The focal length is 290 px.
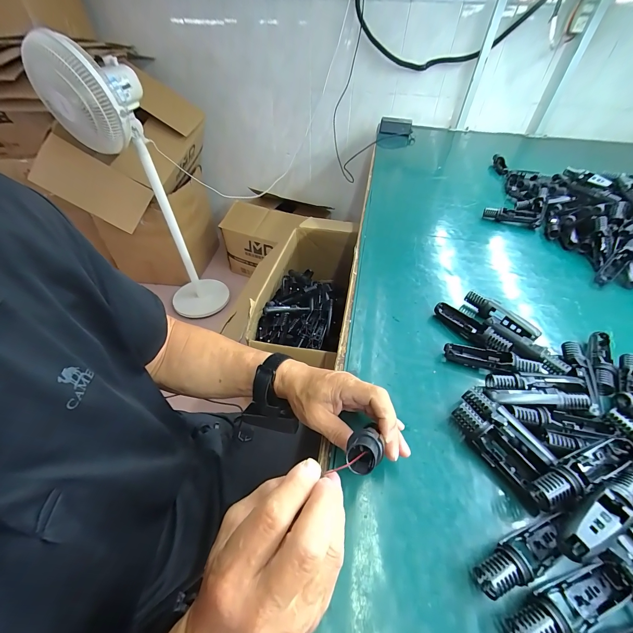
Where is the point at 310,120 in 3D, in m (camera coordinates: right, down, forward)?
(-0.031, -1.030, 1.537)

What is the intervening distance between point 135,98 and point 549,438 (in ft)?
4.507

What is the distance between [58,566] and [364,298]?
47.7 cm

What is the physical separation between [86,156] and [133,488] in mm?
1456

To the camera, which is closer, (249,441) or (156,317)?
(156,317)

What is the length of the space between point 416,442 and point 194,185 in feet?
5.267

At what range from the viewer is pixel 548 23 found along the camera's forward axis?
1.039 m

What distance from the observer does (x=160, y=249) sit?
4.885ft

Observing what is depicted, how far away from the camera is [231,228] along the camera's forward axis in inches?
62.57

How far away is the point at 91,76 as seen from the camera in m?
0.796

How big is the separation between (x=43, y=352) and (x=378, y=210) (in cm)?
115.7

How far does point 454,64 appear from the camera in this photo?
1.195m

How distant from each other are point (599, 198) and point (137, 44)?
6.845 ft

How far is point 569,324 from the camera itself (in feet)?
1.640

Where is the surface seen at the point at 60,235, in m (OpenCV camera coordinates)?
(-0.202, -0.064, 0.231)

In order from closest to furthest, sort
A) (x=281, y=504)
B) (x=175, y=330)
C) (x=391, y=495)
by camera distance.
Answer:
(x=281, y=504) → (x=391, y=495) → (x=175, y=330)

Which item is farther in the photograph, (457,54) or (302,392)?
(457,54)

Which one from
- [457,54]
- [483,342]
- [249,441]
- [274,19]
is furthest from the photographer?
[274,19]

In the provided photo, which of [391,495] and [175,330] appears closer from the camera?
[391,495]

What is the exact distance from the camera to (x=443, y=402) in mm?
387

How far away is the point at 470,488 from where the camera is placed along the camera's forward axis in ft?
1.043

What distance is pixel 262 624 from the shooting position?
0.512 feet

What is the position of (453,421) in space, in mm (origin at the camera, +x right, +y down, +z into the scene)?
(174, 133, 372)
